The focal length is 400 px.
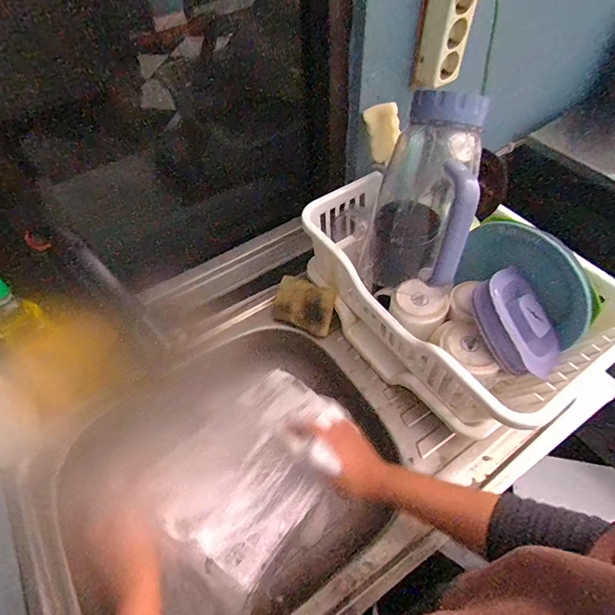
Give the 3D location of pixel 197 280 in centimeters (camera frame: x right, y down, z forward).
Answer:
(-19.2, -4.7, 69.7)

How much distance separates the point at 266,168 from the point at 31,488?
1.925 ft

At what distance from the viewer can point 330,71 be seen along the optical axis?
586 millimetres

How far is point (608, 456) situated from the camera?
113.9cm

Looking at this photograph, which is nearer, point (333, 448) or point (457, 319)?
point (333, 448)

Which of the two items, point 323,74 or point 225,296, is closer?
point 323,74

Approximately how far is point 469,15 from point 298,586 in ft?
2.784

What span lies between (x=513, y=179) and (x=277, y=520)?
1040 millimetres

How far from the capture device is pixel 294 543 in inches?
24.59

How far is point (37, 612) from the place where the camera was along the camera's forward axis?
1.582ft

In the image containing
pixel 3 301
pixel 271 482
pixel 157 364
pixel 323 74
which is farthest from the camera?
pixel 157 364

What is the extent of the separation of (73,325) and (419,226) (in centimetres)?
51.7

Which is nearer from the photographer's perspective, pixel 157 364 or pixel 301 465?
pixel 301 465

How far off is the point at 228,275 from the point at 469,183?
0.427 metres

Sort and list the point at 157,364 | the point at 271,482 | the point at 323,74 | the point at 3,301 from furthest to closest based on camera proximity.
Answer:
1. the point at 157,364
2. the point at 323,74
3. the point at 3,301
4. the point at 271,482

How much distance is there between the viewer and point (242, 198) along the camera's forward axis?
69.0 cm

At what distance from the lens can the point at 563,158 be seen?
903 mm

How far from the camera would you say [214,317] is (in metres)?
0.715

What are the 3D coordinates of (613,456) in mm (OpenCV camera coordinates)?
(860, 419, 1129)

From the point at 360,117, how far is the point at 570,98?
21.71 inches

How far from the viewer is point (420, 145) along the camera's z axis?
0.521 metres

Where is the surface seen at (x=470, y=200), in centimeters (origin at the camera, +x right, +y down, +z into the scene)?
(19.3, -12.6, 47.5)

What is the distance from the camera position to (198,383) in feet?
2.294
